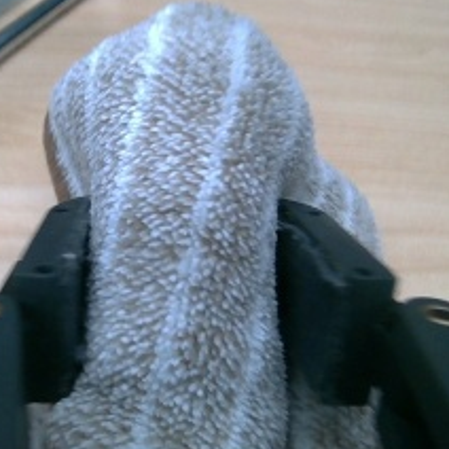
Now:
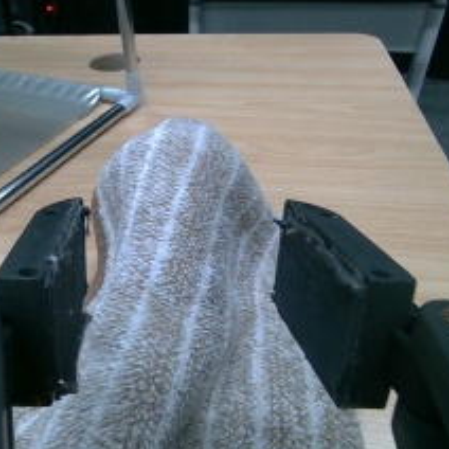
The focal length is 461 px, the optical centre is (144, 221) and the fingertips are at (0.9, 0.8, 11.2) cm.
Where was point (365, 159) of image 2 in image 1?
[415, 64]
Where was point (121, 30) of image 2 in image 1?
out of view
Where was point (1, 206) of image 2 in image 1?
out of view
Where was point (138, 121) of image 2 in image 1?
[114, 1]
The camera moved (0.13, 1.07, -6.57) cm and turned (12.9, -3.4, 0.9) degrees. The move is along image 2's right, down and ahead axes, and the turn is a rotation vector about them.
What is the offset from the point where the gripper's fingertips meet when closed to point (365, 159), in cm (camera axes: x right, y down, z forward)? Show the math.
Same point in image 1: (415, 64)
Lens distortion: small
Without the rotation = (415, 64) rotated by (-12.9, 3.4, -0.9) degrees = (436, 165)
Disparity in x = 436 - 365 = 71 px
Pixels from centre = 436 - 144 = 292 px
Depth = (focal length × move right - pixels from centre × move ahead) / disparity = (461 × 0.13 - 292 × (-6.57)) / 71 = (59.93 - (-1918.44)) / 71 = 1978.37 / 71 = 27.9 cm
Right of the camera = (x - centre x) × depth / focal length = (365 - 144) × 27.9 / 461 = 13.4 cm
Down from the camera = (y - centre y) × depth / focal length = (159 - 221) × 27.9 / 461 = -3.8 cm
Offset = (right, down, depth) - fingertips = (13.4, -3.8, 27.9) - (0.9, 0.8, 11.2) = (12.5, -4.6, 16.7) cm
Would closing now pinch that exact spot? no
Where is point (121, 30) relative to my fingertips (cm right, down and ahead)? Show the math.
Same point in image 1: out of view, so can't triangulate
Estimated depth ≈ 33.1 cm
Right of the camera = (x - centre x) × depth / focal length = (121 - 144) × 33.1 / 461 = -1.7 cm
Down from the camera = (y - centre y) × depth / focal length = (30 - 221) × 33.1 / 461 = -13.7 cm
Offset = (right, down, depth) - fingertips = (-1.7, -13.7, 33.1) - (0.9, 0.8, 11.2) = (-2.6, -14.5, 21.9) cm
Would closing now pinch that exact spot? no
